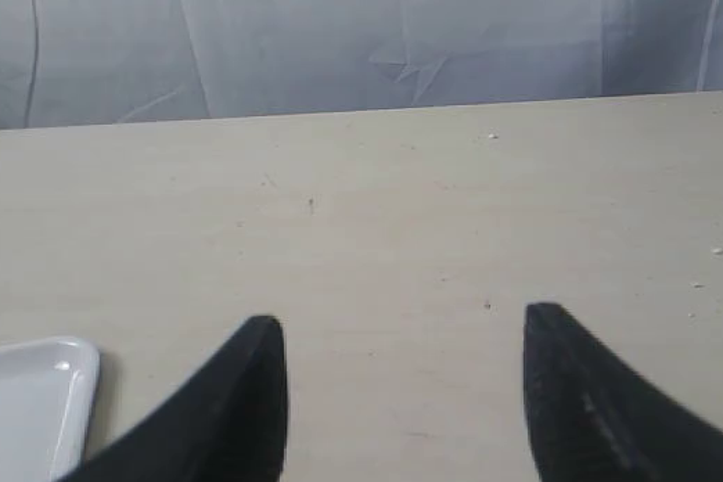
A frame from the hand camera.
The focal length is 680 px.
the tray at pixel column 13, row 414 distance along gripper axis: 0.196 m
